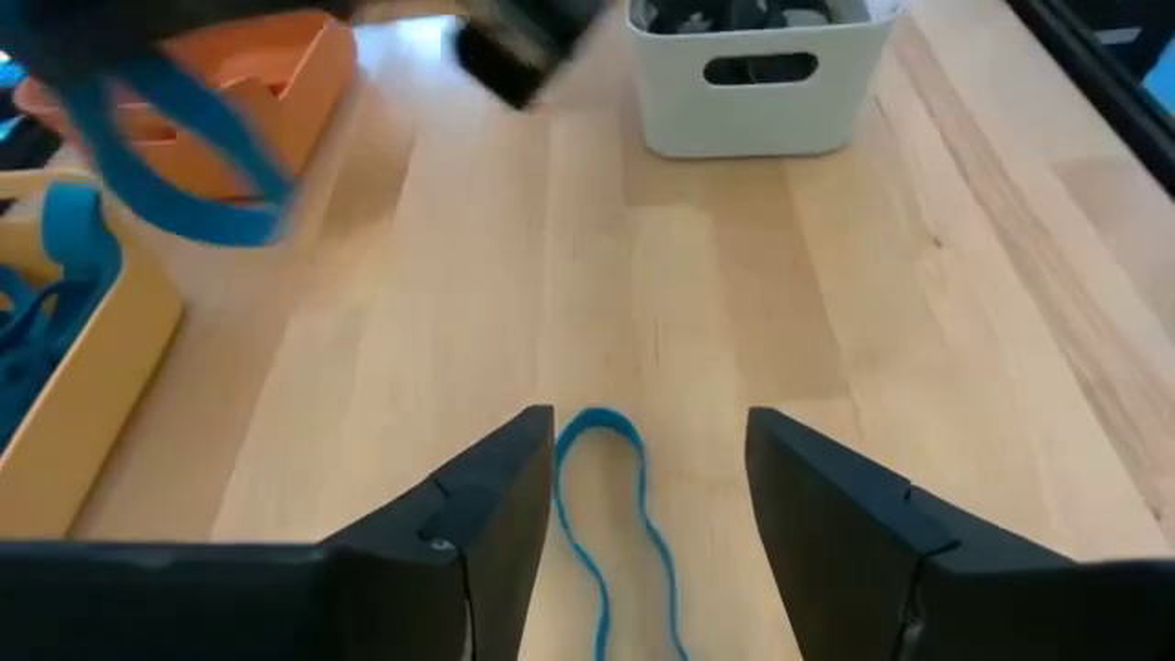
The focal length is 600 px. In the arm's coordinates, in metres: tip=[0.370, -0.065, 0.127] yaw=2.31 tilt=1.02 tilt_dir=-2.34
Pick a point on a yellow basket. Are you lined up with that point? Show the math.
Yellow basket: pixel (67, 432)
Spot straight below the gripper: (660, 618)
Gap right in the picture ~ -0.249 m
Gap up in the picture ~ 0.071 m
Picture right, in the arm's axes = (cos(yaw), sin(yaw)) = (cos(2.31), sin(2.31)) = (-0.674, 0.739)
Picture up, in the arm's axes = (-sin(yaw), cos(yaw)) = (-0.739, -0.674)
Move = gap right * picture right + gap up * picture up = -0.249 * (-0.674, 0.739) + 0.071 * (-0.739, -0.674) = (0.115, -0.232) m
Target = tip + move = (0.370, -0.065) + (0.115, -0.232) = (0.485, -0.297) m
Distance to move = sqrt(0.115**2 + (-0.232)**2) = 0.259 m
Lined up (within 0.02 m)? 0.259 >= 0.02, so no
